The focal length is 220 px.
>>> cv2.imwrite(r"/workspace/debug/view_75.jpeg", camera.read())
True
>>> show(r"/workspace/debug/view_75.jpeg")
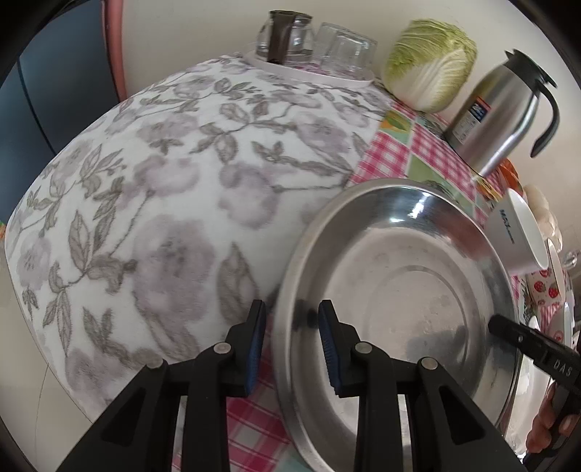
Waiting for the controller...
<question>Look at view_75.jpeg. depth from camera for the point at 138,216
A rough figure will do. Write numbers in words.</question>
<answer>One hundred thirty-seven millimetres</answer>
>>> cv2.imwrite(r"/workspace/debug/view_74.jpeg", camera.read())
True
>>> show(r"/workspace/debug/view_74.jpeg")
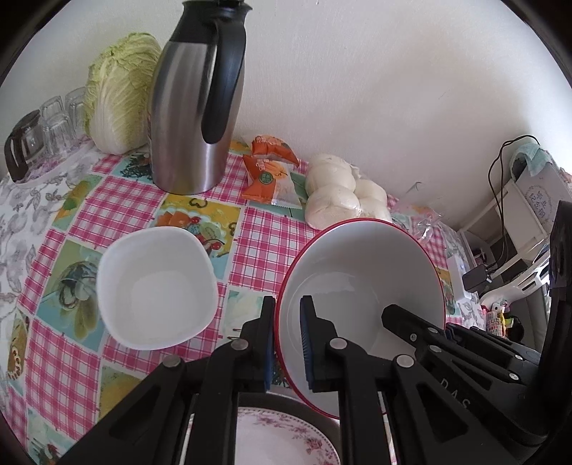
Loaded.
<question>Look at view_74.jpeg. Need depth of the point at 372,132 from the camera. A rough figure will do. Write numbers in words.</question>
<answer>Four hundred one millimetres</answer>
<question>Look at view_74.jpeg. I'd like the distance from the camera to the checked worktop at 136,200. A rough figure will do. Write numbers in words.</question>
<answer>Two hundred fifty-six millimetres</answer>
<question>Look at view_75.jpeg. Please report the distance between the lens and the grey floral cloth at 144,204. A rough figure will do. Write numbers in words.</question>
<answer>One hundred forty-two millimetres</answer>
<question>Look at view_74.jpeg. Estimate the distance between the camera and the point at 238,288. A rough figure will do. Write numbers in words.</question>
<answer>Two hundred forty-seven millimetres</answer>
